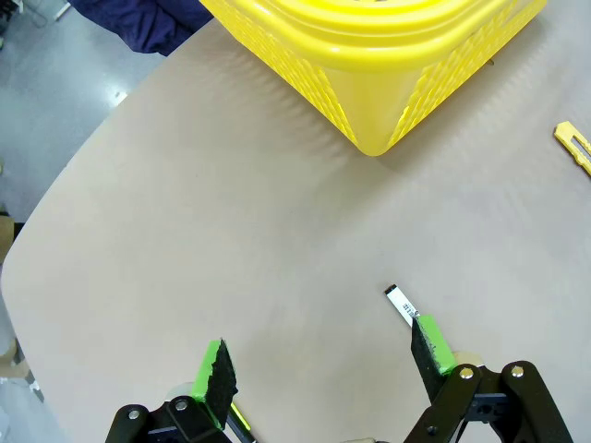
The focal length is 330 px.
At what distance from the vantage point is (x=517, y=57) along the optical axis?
232 mm

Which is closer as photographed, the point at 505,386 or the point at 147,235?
the point at 505,386

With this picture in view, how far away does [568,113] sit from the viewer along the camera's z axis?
0.706 feet

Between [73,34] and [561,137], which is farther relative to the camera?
[73,34]

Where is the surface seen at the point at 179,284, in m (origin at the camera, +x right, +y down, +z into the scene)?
(-0.095, 0.050, 0.265)

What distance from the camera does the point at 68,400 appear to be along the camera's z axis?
10.90 inches

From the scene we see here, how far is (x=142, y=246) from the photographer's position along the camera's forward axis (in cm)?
27.8

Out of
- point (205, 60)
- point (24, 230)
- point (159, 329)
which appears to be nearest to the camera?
point (159, 329)

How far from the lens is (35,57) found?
1.789 m

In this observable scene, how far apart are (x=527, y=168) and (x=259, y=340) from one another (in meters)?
0.254

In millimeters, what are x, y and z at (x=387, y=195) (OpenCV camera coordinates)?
(70, -22, 241)

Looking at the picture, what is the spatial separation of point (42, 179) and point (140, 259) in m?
1.821

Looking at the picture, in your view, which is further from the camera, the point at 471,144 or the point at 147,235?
the point at 147,235

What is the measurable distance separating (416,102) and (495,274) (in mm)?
140

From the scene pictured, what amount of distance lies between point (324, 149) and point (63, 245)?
28.9cm

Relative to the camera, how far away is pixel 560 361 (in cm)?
19.1

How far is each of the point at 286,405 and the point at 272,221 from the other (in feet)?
0.476

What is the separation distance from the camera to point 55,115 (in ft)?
5.186

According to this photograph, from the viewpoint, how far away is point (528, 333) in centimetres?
20.2

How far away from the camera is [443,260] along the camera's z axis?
0.740 ft

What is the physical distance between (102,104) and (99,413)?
1685 millimetres

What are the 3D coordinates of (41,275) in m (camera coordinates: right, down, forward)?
(-0.292, 0.059, 0.306)

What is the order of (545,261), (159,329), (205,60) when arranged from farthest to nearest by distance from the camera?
(205,60) → (159,329) → (545,261)
